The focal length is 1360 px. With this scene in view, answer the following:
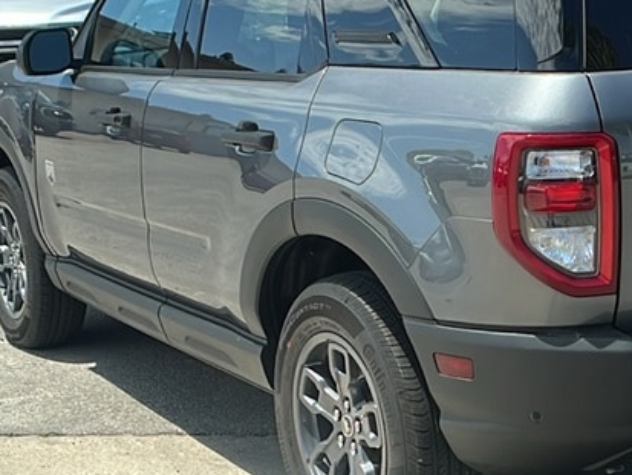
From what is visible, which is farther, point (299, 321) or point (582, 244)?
point (299, 321)

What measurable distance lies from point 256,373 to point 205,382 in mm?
1576

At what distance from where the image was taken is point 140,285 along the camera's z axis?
4.98m

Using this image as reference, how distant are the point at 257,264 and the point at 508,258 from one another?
3.58 ft

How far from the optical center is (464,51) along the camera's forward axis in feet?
11.2

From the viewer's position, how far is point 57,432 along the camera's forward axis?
17.0ft

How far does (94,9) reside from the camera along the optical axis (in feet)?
17.7

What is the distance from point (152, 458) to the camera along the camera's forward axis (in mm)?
4881

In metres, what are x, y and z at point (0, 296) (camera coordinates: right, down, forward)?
(-1.44, 0.27, 6.42)

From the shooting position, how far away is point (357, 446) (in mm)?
3810

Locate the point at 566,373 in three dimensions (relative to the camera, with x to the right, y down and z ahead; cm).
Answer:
(58, 32, 314)

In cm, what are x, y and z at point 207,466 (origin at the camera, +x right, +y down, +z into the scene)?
(-37, 79, 478)

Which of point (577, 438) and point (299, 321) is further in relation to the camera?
point (299, 321)

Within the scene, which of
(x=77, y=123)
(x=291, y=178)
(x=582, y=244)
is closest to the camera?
(x=582, y=244)

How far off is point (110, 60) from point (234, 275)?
1.32 m

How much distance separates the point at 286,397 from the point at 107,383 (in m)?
1.90

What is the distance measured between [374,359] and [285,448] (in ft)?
2.19

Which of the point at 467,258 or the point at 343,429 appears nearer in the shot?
the point at 467,258

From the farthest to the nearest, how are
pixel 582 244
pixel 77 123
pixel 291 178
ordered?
pixel 77 123 → pixel 291 178 → pixel 582 244

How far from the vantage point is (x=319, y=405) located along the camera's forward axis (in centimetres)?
394

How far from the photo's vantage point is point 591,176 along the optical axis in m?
3.09

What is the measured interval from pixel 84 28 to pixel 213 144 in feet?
4.57

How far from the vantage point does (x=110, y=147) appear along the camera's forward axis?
4981 millimetres
